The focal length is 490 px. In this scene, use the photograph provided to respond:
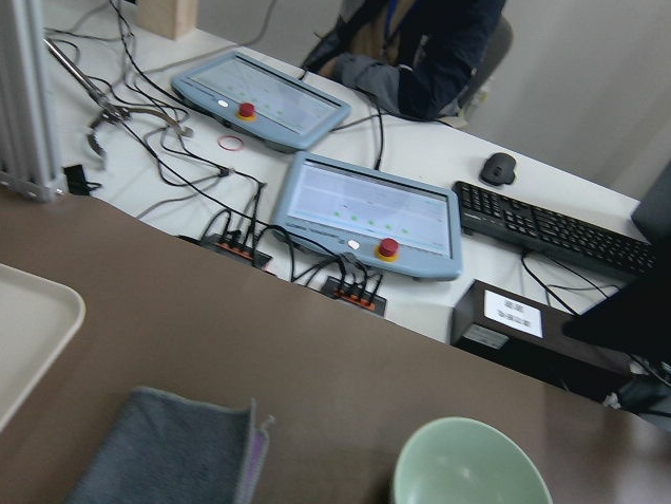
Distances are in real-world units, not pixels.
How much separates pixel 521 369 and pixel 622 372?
0.357ft

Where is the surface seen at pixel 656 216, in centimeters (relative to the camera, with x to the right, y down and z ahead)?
(59.5, -6.7, 90.0)

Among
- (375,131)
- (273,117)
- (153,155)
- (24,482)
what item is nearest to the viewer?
(24,482)

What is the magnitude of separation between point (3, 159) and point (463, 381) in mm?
555

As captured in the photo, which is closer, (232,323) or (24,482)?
(24,482)

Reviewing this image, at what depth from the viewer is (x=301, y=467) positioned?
426 mm

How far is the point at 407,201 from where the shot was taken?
31.60 inches

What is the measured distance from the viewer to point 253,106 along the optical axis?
0.862 m

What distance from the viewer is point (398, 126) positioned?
100.4cm

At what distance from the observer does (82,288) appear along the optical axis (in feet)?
1.650

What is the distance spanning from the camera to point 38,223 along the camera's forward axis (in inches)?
21.63

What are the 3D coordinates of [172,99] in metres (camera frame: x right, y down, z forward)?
(-0.290, -0.271, 0.869)

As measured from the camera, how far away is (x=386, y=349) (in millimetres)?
542

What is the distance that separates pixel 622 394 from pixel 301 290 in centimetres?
41.3

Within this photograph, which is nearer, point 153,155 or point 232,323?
point 232,323

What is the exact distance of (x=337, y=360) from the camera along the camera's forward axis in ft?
1.690

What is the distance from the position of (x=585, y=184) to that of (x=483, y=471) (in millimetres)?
777

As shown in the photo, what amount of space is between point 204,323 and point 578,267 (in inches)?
25.08

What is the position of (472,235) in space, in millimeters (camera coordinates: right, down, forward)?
(232, -29, 827)

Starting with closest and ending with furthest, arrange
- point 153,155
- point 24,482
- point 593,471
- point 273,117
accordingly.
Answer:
point 24,482 → point 593,471 → point 153,155 → point 273,117

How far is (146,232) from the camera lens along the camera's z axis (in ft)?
1.900

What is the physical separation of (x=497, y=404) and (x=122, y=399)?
1.235 ft

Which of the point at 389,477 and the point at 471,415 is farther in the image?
the point at 471,415
